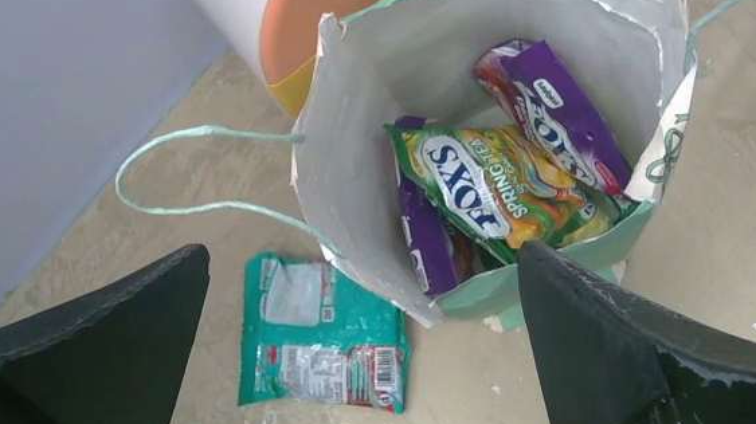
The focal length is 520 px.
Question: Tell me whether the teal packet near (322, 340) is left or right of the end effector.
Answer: From what I can see, left.

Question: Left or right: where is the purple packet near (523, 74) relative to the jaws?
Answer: From what I can see, right.

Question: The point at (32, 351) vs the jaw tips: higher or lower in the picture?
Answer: The point at (32, 351) is lower in the picture.

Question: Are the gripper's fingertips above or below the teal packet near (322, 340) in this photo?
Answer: The gripper's fingertips appear above the teal packet near (322, 340) in the photo.

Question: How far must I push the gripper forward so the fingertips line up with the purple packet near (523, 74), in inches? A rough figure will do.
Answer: 7 inches in the pointing direction.

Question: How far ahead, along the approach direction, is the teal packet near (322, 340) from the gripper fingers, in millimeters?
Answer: About 111 millimeters along the axis.

